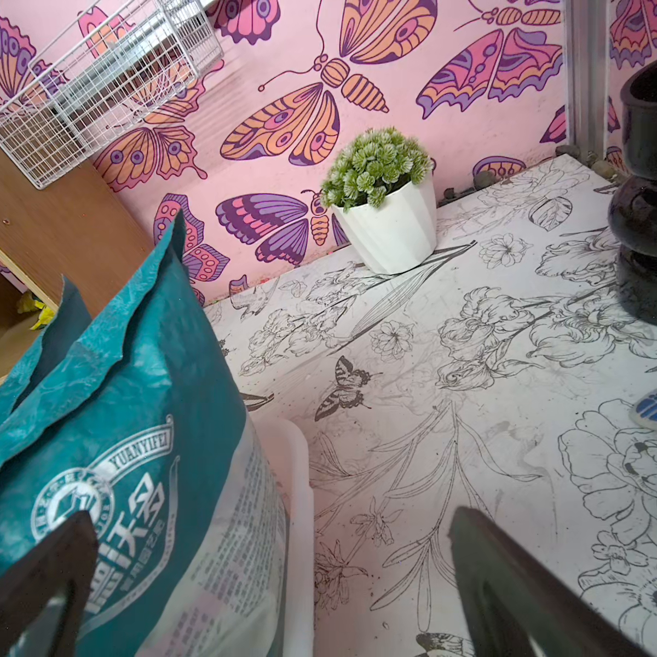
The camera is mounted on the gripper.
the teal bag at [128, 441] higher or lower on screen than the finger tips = higher
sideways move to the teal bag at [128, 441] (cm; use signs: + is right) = -5.2
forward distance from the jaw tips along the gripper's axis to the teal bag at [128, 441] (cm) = 3.4
